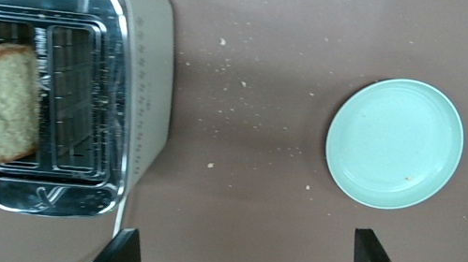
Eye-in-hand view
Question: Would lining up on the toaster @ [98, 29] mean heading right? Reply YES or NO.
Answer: NO

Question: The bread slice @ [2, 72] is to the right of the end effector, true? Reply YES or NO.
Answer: NO

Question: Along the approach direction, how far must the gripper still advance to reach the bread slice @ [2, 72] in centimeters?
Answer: roughly 15.5 centimeters

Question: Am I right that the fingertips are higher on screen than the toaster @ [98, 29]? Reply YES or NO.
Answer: NO

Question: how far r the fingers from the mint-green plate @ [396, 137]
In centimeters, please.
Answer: roughly 41.8 centimeters

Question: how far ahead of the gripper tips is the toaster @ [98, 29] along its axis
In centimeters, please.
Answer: roughly 16.4 centimeters

